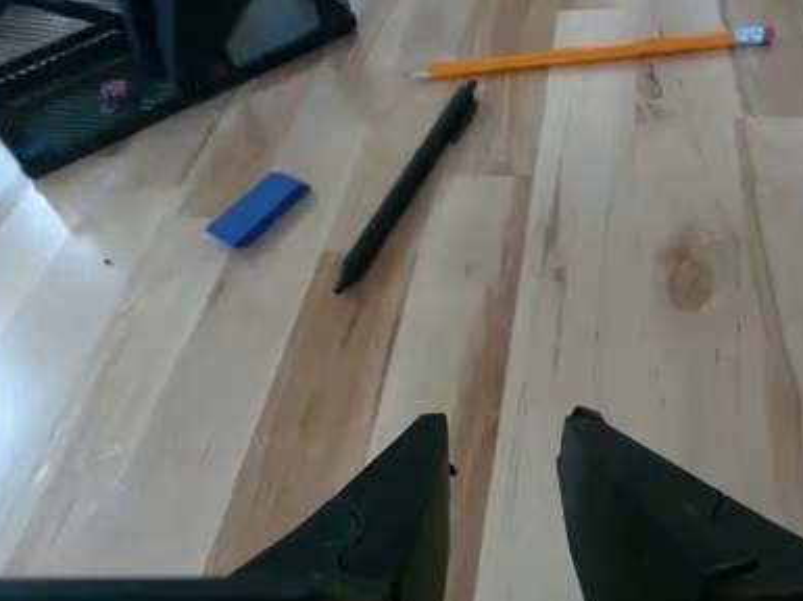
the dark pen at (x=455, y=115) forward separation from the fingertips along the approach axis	24.7 cm.
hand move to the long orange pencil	13.8 cm right / 8.0 cm up / 27.0 cm forward.
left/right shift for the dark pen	1.0 cm left.
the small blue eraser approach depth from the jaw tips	20.3 cm.
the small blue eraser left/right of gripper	Left.
